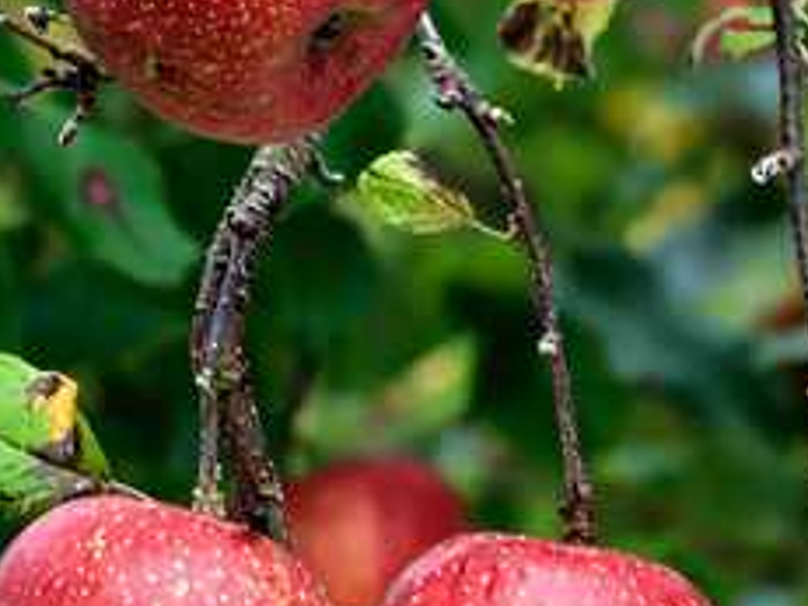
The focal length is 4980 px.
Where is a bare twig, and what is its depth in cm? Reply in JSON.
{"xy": [533, 253], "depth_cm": 99.7}
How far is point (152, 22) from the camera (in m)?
0.939
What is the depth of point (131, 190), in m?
1.292
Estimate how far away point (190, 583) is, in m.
0.964
